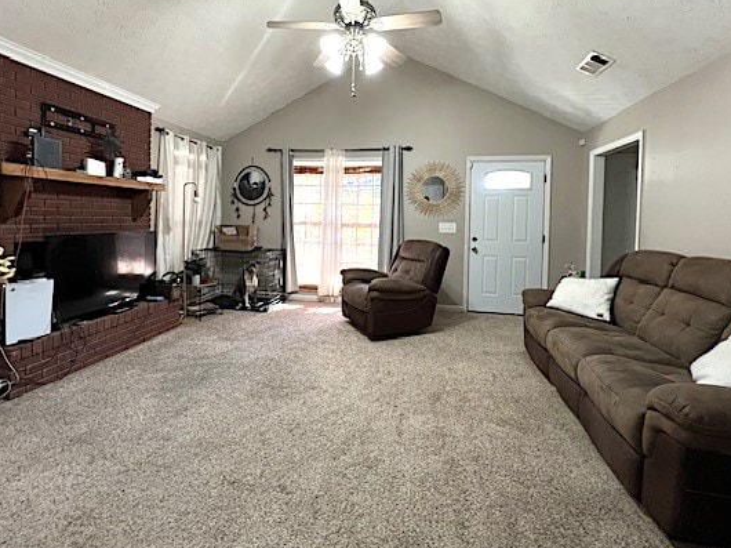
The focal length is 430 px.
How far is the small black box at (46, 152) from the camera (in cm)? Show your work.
Edges: (46, 134), (46, 168)
Real size ~ 25.3 cm
Size in the image = 168 - 134 = 34 px
Depth = focal length * real size / size in the image = 430 * 25.3 / 34 = 320.0 cm
